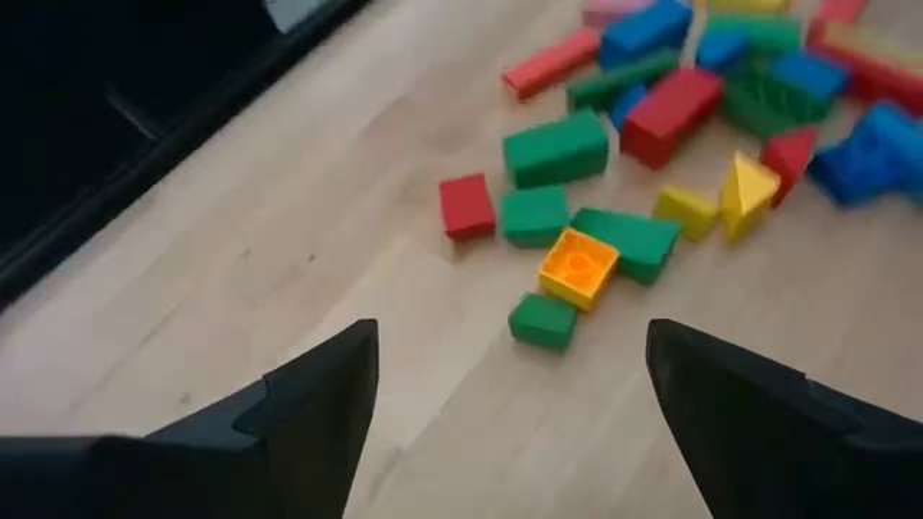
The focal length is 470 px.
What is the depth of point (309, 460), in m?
0.071
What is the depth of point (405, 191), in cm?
32.3
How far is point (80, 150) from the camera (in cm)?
37.5
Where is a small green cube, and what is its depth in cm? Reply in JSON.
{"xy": [545, 320], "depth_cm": 24.2}
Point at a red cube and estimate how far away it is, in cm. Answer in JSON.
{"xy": [465, 206], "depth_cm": 28.3}
